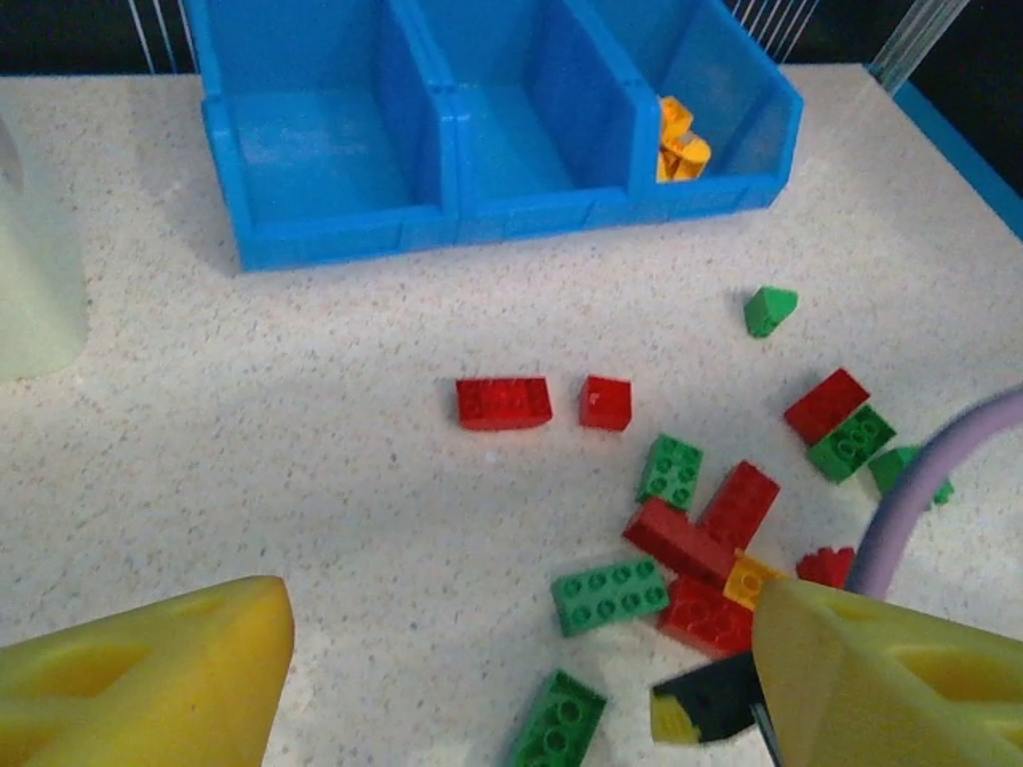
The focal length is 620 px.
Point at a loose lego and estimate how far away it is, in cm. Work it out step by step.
Position in the image: (740, 507)
Edges: (716, 490), (761, 520)
Apparent span = √((761 - 716)² + (520 - 490)²) = 54 px
Actual span ≈ 3.5 cm
Distance from the camera = focal length × actual span / apparent span = 620 × 3.5 / 54 = 40.2 cm
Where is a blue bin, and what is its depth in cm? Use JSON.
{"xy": [430, 226], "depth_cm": 44.7}
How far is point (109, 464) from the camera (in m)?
0.37
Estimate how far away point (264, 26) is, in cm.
50.1
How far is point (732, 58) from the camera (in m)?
0.57
